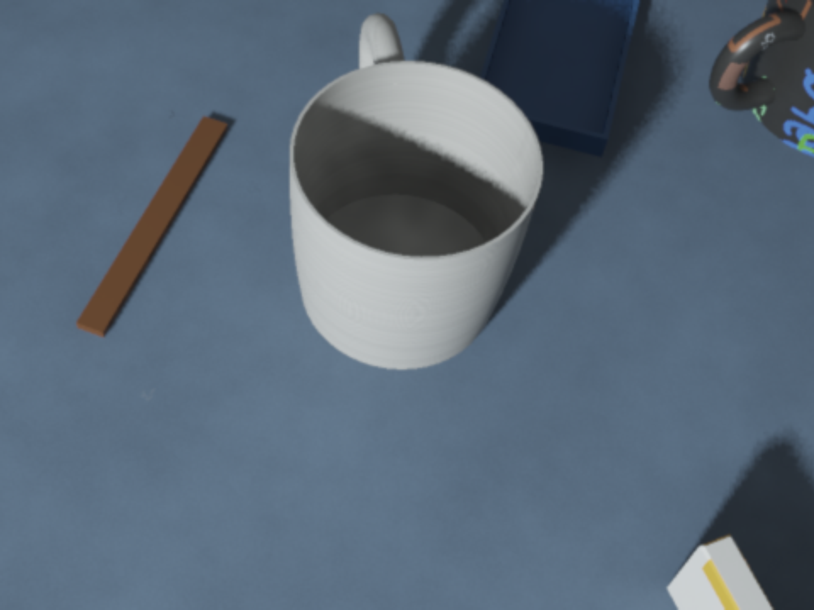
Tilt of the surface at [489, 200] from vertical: 5 degrees
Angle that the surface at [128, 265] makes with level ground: 0 degrees
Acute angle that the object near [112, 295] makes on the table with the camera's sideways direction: 70 degrees
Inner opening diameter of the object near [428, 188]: 7 cm
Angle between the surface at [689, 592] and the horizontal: 90 degrees
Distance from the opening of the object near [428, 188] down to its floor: 6 cm
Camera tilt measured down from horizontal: 57 degrees
